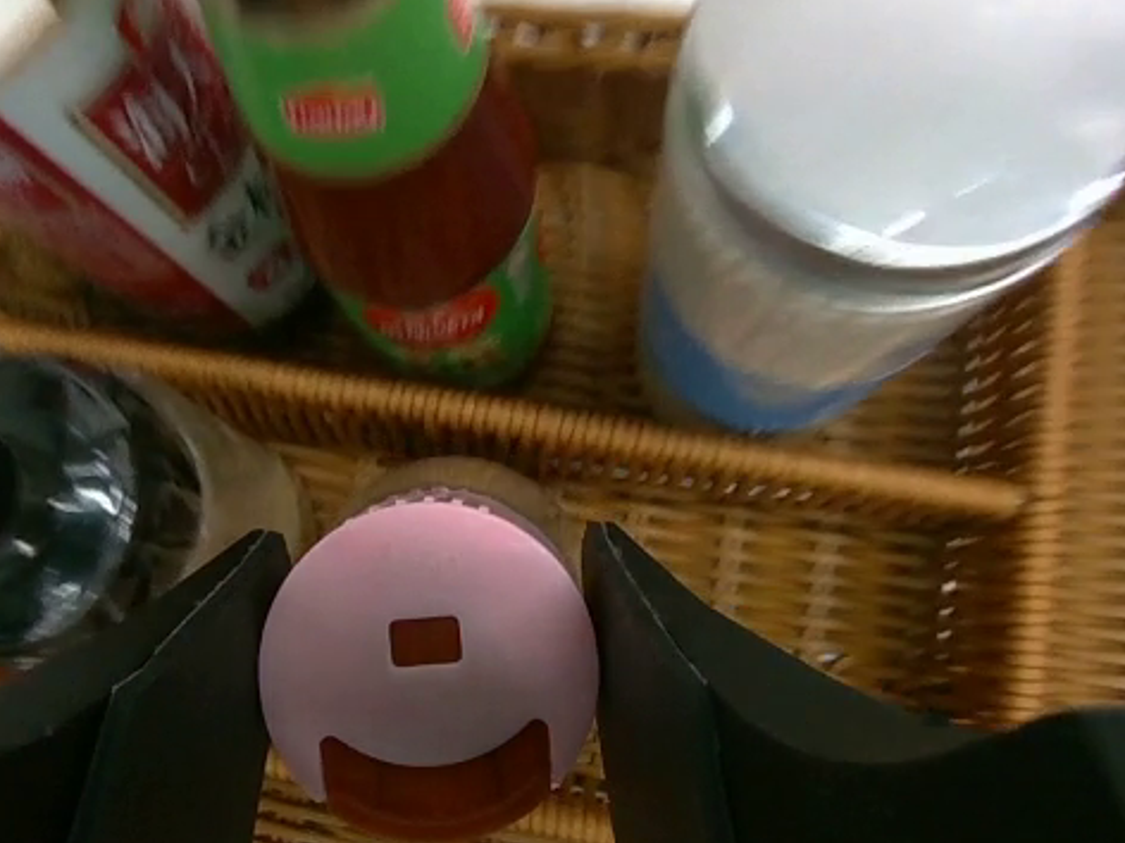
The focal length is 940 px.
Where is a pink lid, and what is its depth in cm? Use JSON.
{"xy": [427, 646], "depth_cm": 12.2}
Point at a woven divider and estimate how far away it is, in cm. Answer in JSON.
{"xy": [990, 548], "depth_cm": 21.2}
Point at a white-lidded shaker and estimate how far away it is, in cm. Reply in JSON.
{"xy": [921, 79], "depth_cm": 11.4}
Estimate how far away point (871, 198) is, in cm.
11.3
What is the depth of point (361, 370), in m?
0.272
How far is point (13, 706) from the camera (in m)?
0.081
